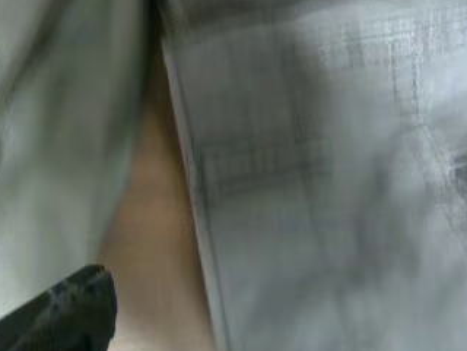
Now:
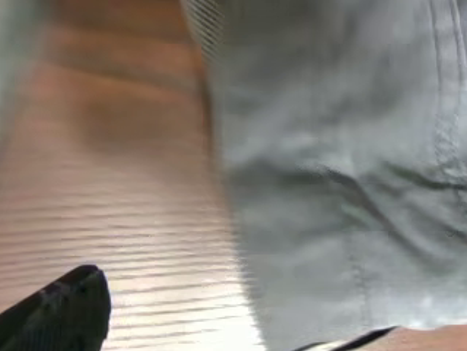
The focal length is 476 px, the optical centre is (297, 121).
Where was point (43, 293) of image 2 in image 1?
on the gripper
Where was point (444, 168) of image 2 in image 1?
out of view
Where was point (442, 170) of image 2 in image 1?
out of view
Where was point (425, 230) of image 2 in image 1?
out of view
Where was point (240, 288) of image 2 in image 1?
out of view
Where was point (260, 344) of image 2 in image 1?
out of view
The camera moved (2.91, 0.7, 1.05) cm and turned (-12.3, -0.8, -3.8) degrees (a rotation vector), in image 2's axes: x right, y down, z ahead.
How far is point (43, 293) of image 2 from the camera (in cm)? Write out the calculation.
In image 1: it moves with the camera, so can't triangulate
Depth by eye ≈ 7.7 cm
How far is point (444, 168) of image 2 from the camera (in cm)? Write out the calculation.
In image 1: out of view, so can't triangulate
Depth by eye ≈ 20.7 cm
